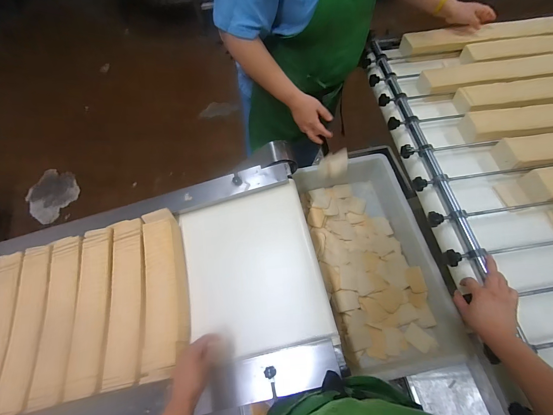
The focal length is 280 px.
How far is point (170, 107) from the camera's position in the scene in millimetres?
2362

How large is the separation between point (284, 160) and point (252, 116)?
0.867 feet

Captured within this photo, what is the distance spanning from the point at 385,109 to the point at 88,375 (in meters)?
1.041

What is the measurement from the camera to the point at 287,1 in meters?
0.642

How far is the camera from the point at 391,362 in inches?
30.49

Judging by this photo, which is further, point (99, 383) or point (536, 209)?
point (536, 209)

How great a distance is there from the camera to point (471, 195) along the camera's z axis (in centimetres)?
77.2

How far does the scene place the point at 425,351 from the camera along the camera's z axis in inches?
31.65

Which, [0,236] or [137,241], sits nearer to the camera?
[137,241]

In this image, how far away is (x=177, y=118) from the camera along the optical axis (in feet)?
7.587

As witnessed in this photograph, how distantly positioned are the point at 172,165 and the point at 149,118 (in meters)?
0.529

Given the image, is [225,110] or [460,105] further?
[225,110]

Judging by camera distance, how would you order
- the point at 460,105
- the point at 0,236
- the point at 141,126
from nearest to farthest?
the point at 460,105 → the point at 0,236 → the point at 141,126

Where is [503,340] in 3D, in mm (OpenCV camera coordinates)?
(376, 220, 457)

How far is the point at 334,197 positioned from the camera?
1.021 metres

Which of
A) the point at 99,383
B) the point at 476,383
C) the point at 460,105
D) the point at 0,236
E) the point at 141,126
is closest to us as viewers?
the point at 99,383

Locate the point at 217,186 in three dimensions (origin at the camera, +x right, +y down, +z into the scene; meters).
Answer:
(-0.171, -0.061, 0.797)

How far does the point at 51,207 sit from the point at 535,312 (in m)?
2.512

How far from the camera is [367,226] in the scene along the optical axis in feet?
3.300

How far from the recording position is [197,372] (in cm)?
47.2

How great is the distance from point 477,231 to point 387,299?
390 mm

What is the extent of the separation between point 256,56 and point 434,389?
60.92 inches

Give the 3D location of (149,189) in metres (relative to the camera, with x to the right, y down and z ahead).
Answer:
(-0.927, -0.135, 2.016)
